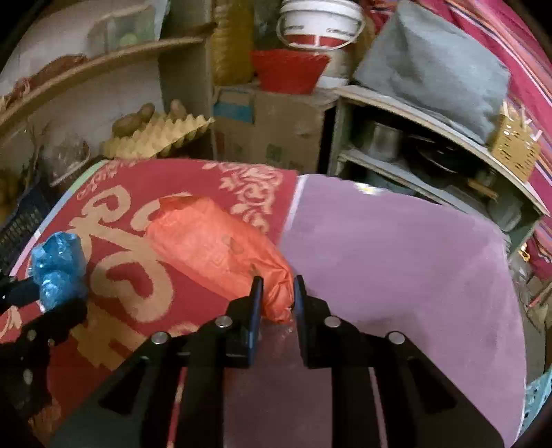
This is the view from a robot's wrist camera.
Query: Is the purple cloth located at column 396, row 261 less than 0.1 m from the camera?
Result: Nope
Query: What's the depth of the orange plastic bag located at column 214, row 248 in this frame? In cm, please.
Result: It's about 14.9 cm away.
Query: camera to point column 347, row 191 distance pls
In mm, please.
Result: 224 mm or so.
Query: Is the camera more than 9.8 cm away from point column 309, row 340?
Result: Nope
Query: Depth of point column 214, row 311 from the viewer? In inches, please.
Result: The depth is 5.3 in.
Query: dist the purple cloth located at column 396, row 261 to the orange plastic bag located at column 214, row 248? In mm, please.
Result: 153 mm or so.
